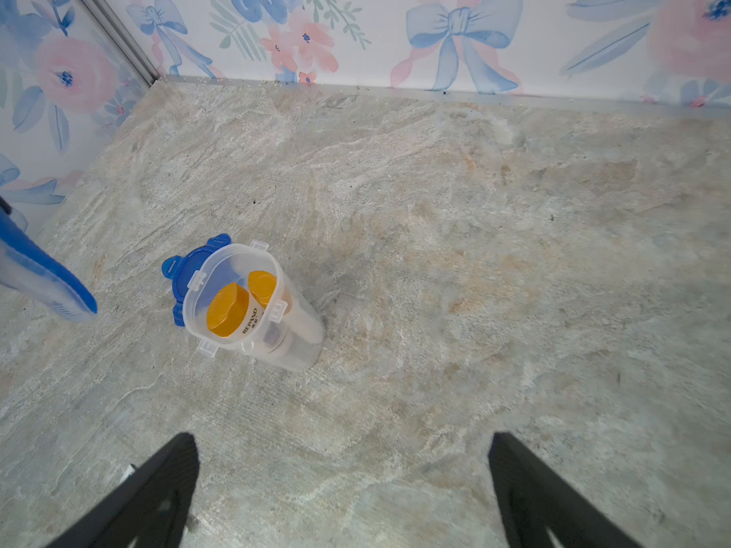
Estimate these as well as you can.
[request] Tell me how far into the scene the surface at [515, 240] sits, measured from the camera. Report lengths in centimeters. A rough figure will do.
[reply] 36 centimeters
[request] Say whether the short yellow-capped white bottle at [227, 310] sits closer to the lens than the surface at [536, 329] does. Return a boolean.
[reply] True
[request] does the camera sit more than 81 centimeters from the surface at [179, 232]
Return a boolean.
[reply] False
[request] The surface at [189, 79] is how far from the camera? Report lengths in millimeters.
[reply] 635 millimeters
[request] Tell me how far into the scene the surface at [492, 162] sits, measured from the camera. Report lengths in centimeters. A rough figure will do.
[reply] 41 centimeters
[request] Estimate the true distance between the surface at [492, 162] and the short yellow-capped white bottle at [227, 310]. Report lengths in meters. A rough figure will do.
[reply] 0.36 meters
